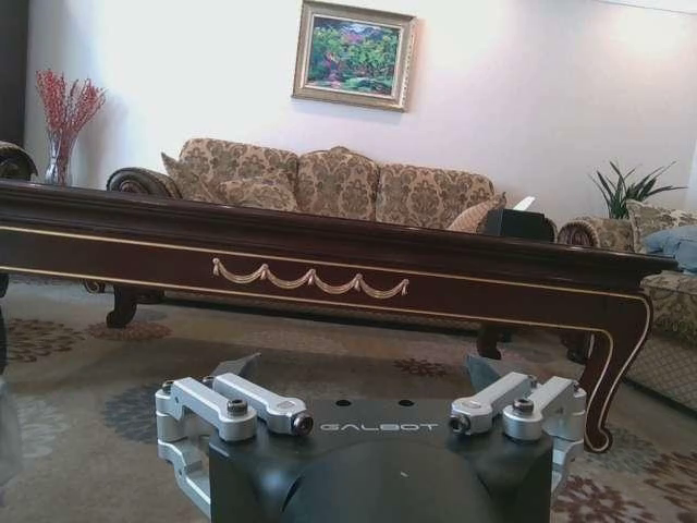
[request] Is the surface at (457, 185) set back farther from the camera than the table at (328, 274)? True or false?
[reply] True.
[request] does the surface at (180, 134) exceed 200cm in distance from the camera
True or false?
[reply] True.
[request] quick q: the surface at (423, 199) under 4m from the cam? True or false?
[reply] True.
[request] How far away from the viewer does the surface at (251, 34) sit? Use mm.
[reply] Roughly 2912mm.
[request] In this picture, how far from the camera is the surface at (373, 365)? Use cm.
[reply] The camera is 157.2cm from the surface at (373, 365).
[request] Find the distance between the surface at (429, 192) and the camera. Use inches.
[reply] The surface at (429, 192) sits about 107.4in away.
